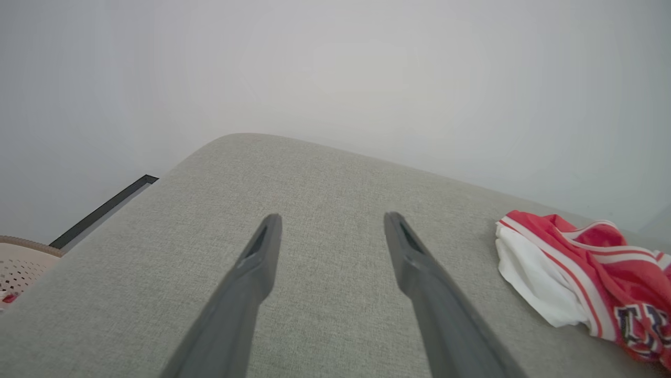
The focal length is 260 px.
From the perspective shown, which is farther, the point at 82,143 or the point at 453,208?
the point at 82,143

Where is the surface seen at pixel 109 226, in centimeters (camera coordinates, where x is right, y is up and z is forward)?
(-22.4, -4.5, 24.6)

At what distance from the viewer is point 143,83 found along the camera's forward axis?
22.69 inches

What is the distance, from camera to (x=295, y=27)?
47.3cm

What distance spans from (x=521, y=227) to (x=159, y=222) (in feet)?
1.287

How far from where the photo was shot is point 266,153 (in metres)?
0.401

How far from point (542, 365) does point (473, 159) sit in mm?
440

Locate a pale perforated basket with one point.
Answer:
[16,262]

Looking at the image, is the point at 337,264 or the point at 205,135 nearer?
the point at 337,264

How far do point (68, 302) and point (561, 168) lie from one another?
31.37 inches

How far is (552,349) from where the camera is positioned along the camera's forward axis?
202 mm

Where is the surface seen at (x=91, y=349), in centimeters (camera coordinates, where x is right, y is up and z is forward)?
(-16.7, -11.5, 16.4)

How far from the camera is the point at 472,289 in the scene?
0.237 m

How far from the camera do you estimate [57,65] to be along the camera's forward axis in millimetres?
477

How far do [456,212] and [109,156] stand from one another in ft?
2.632

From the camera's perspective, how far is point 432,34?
45.1 cm

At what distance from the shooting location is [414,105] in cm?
51.9

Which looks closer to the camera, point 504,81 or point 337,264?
point 337,264
